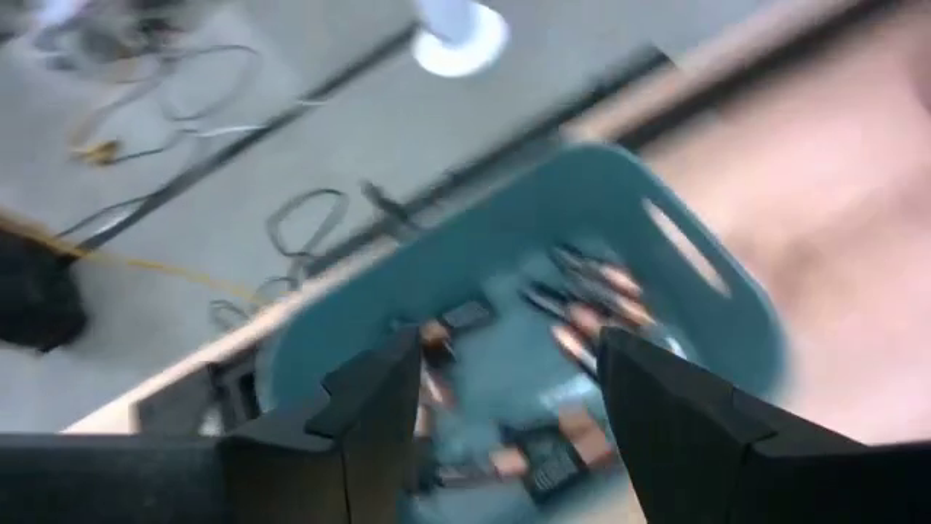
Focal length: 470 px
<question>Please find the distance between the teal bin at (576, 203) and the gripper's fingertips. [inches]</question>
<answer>6.2 inches</answer>
